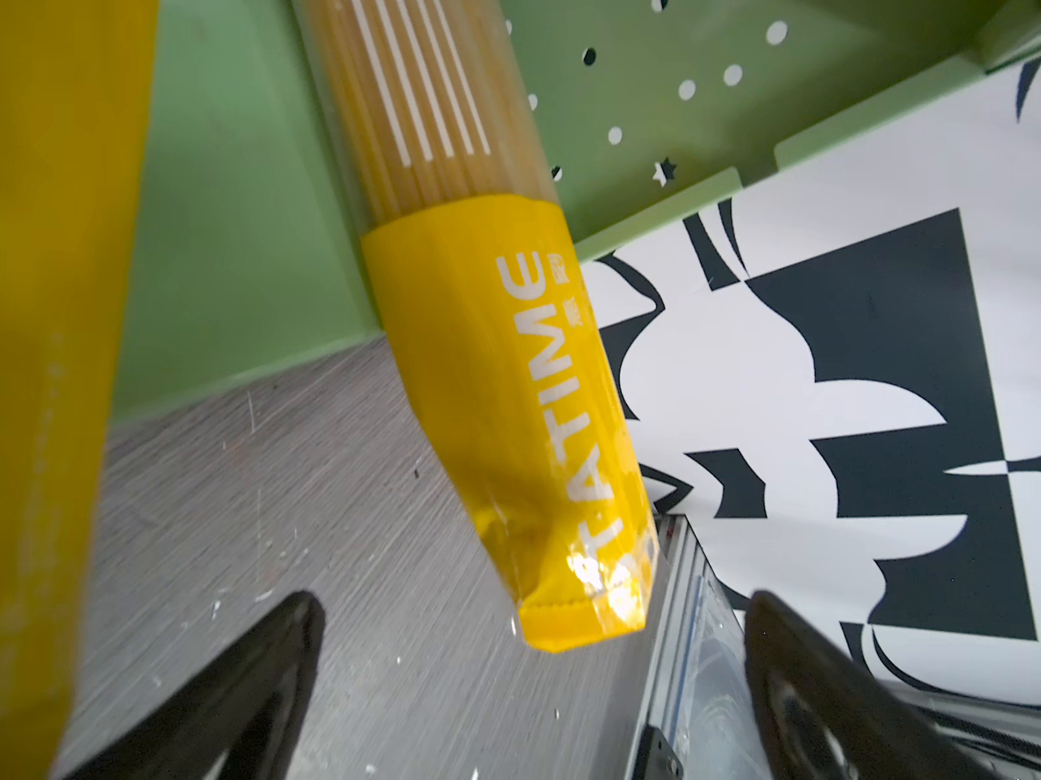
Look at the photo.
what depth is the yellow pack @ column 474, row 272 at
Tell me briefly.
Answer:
About 10.7 cm.
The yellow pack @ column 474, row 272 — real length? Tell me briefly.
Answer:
Best guess, 11.4 cm.
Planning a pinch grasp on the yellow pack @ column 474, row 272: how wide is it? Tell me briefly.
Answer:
It measures about 5.2 cm.
